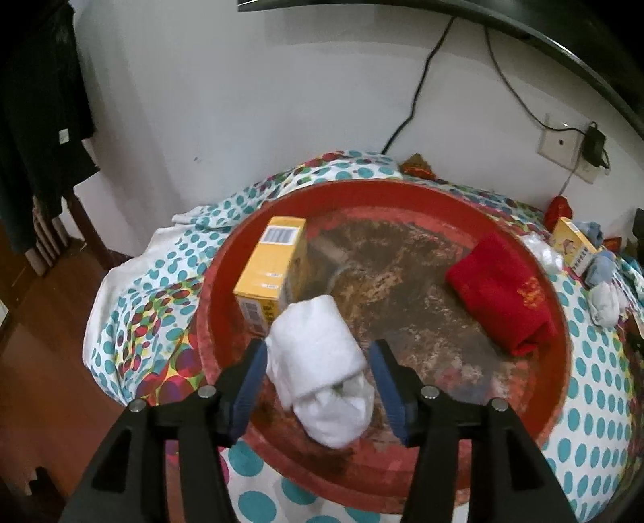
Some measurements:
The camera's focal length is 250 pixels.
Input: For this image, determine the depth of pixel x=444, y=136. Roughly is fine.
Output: Somewhere near 13 in.
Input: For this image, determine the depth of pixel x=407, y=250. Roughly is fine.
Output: Somewhere near 10 in.
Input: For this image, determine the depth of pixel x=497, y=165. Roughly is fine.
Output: Somewhere near 13 in.
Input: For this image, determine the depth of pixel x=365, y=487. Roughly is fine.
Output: Somewhere near 4 in.
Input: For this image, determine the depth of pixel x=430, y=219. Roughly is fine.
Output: Somewhere near 11 in.
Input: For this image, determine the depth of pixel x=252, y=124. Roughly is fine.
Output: Somewhere near 17 in.
